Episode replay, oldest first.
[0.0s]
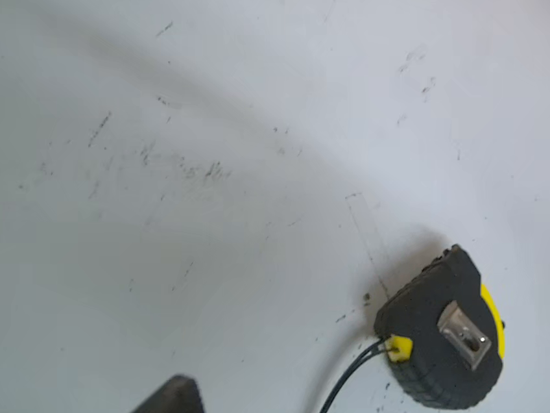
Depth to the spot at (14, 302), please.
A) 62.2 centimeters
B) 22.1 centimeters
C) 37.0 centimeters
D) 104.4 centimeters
B)

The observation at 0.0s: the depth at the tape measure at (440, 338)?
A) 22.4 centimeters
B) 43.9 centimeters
A)

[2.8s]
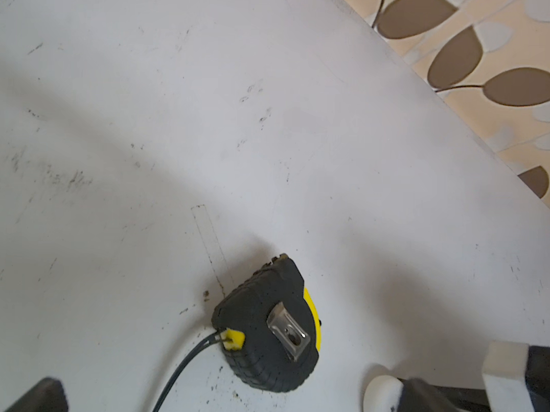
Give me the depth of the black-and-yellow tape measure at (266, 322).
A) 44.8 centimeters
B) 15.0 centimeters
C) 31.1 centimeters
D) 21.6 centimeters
D)

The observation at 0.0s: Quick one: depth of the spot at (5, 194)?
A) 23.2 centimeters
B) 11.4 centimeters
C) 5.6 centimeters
A)

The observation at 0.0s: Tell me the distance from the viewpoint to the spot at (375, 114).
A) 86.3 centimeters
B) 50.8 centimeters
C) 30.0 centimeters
C)

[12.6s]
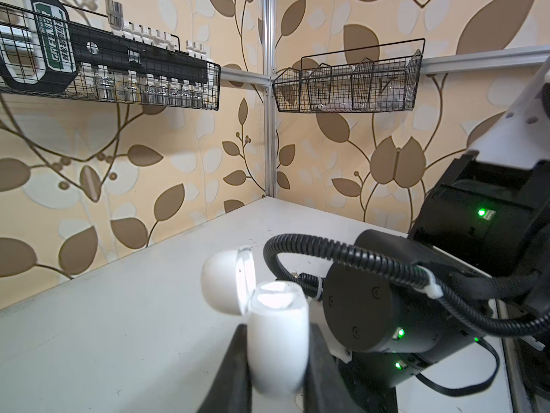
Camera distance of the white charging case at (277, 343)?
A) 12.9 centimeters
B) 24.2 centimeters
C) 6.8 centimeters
C)

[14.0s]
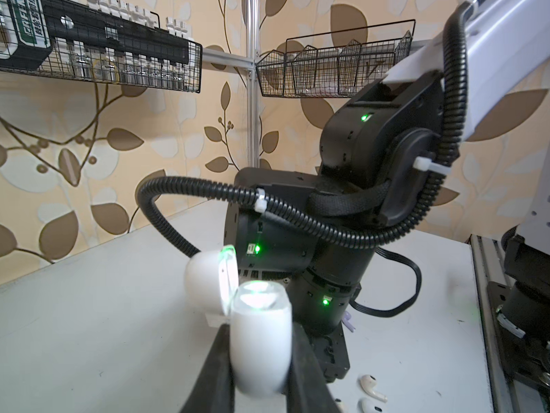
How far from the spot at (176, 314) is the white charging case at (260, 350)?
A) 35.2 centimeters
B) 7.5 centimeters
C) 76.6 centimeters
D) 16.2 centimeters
A)

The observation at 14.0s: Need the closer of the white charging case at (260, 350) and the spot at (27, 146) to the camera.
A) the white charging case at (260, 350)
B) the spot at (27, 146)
A)

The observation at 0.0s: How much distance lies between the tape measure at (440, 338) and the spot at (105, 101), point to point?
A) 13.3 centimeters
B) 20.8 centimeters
B)

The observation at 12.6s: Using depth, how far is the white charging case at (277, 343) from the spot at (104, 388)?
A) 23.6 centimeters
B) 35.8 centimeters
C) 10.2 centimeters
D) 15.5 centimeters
B)

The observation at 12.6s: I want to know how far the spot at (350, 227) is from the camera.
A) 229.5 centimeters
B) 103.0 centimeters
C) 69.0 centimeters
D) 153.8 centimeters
C)

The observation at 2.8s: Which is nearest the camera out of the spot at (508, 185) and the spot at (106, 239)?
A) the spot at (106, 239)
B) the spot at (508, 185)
A)

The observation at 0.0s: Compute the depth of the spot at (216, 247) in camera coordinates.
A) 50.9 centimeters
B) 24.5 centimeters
B)

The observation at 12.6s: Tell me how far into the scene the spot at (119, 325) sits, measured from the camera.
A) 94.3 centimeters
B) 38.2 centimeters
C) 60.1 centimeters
B)

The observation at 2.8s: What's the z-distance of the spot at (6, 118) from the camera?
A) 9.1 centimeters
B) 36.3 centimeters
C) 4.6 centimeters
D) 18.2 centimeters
D)

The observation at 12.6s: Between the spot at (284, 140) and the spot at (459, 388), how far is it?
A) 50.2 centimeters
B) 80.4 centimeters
B)

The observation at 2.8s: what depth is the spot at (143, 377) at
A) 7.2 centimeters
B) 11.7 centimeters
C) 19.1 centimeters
C)

